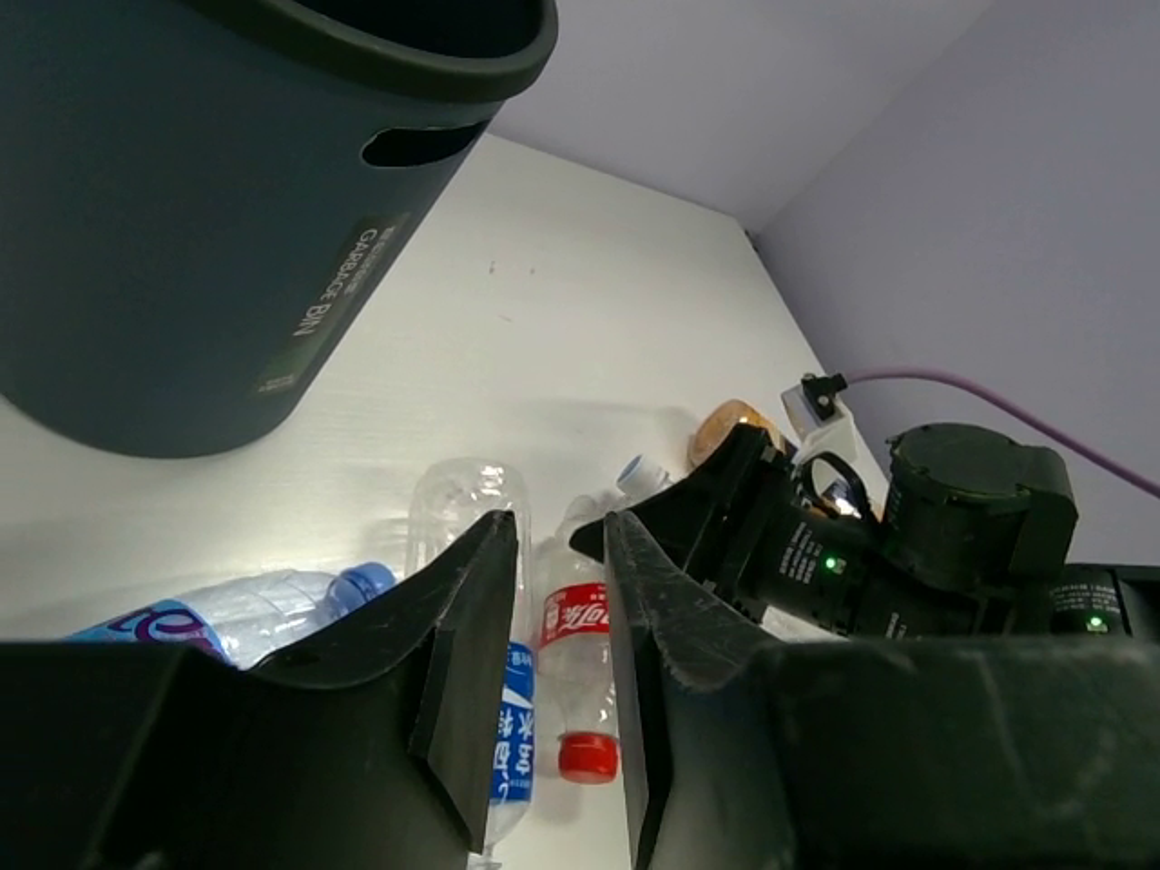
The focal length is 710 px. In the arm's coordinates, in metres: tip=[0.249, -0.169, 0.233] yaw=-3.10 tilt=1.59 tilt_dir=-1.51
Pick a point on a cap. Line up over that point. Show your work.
Cap: pixel (589, 756)
Where the gripper would land: (271, 783)
Gap right in the picture ≈ 0.136 m
Gap up in the picture ≈ 0.025 m
Picture right, in the arm's axes = (cos(yaw), sin(yaw)) = (cos(-3.10), sin(-3.10)) = (-0.999, -0.042)
Picture up, in the arm's axes = (-sin(yaw), cos(yaw)) = (0.042, -0.999)
Move = gap right × picture right + gap up × picture up = 0.136 × (-0.999, -0.042) + 0.025 × (0.042, -0.999) = (-0.135, -0.031) m
Goal = tip + move = (0.249, -0.169) + (-0.135, -0.031) = (0.114, -0.200) m
Distance to move = √((-0.135)² + (-0.031)²) = 0.139 m
Lined up before the move (within 0.02 m)? 0.139 ≥ 0.02, so no
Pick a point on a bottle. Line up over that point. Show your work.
Bottle: pixel (247, 617)
Where the gripper would land: (271, 783)
Gap right in the picture ≈ -0.035 m
Gap up in the picture ≈ 0.045 m
Picture right, in the arm's axes = (cos(yaw), sin(yaw)) = (cos(-3.10), sin(-3.10)) = (-0.999, -0.042)
Picture up, in the arm's axes = (-sin(yaw), cos(yaw)) = (0.042, -0.999)
Move = gap right × picture right + gap up × picture up = -0.035 × (-0.999, -0.042) + 0.045 × (0.042, -0.999) = (0.037, -0.043) m
Goal = tip + move = (0.249, -0.169) + (0.037, -0.043) = (0.286, -0.212) m
Distance to move = √(0.037² + (-0.043)²) = 0.057 m
Lined up before the move (within 0.02 m)? 0.057 ≥ 0.02, so no
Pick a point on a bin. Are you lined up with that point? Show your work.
Bin: pixel (223, 167)
Where the gripper would land: (271, 783)
Gap right in the picture ≈ -0.095 m
Gap up in the picture ≈ 0.114 m
Picture right, in the arm's axes = (cos(yaw), sin(yaw)) = (cos(-3.10), sin(-3.10)) = (-0.999, -0.042)
Picture up, in the arm's axes = (-sin(yaw), cos(yaw)) = (0.042, -0.999)
Move = gap right × picture right + gap up × picture up = -0.095 × (-0.999, -0.042) + 0.114 × (0.042, -0.999) = (0.100, -0.110) m
Goal = tip + move = (0.249, -0.169) + (0.100, -0.110) = (0.349, -0.279) m
Distance to move = √(0.100² + (-0.110)²) = 0.149 m
Lined up (within 0.02 m)? 0.149 ≥ 0.02, so no
